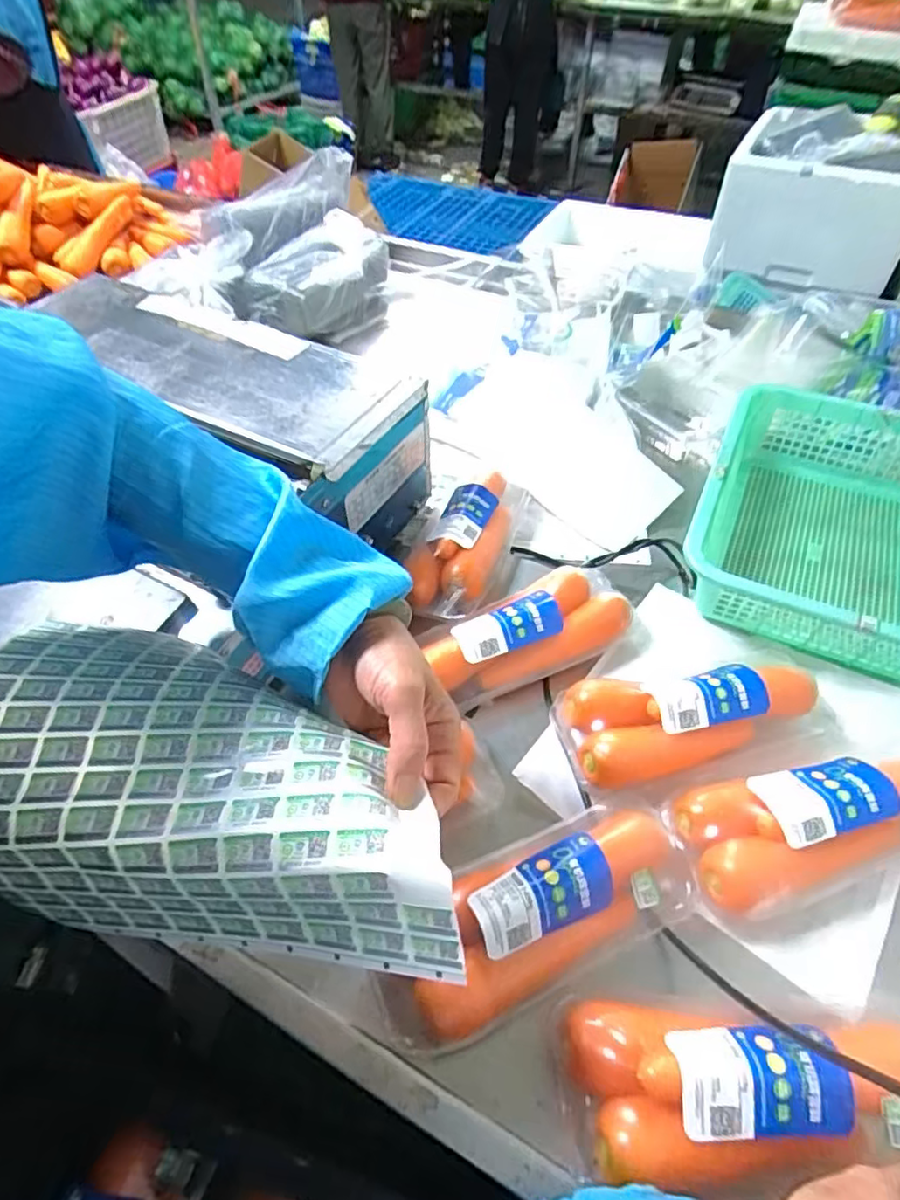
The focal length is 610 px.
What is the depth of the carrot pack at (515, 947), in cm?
42.7
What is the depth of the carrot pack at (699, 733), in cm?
52.0
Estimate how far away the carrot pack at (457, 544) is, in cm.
67.6
